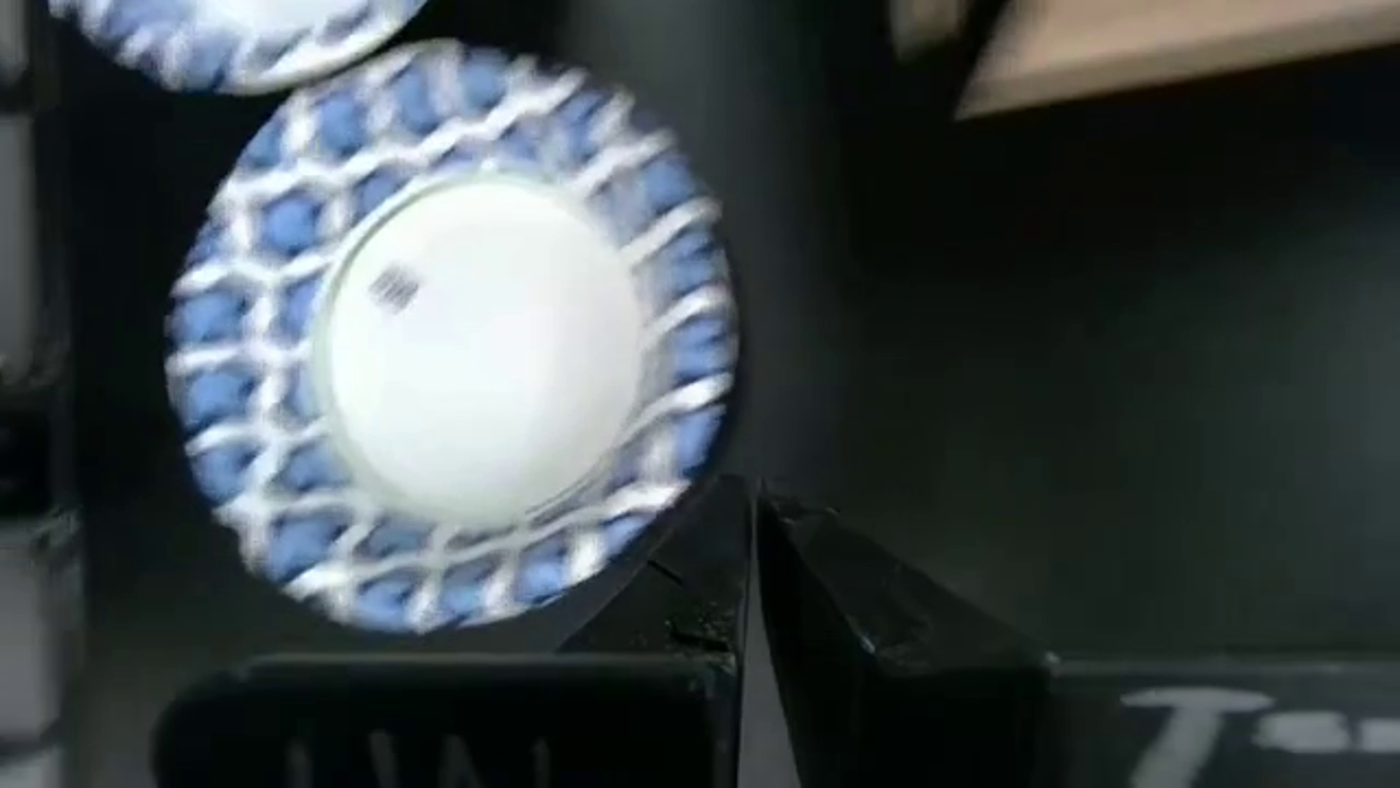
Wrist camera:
[request] teleop here, will the patterned dish at (453, 335) fit between the pads at 370 mm open?
[reply] yes
[request] If I'm looking through this camera, how far away is the patterned dish at (453, 335) in millimeters? Digits only.
[reply] 269
